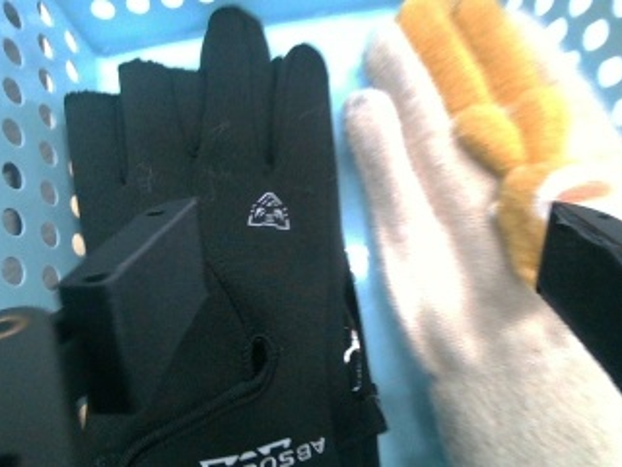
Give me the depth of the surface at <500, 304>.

5.0in

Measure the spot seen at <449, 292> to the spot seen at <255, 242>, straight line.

2.6in

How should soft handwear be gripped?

Pinch a fold of the fabric firmly, since it is soft and will bend.

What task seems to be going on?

Picking up or sorting gloves

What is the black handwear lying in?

It is lying in a light blue basket with holes in its sides.

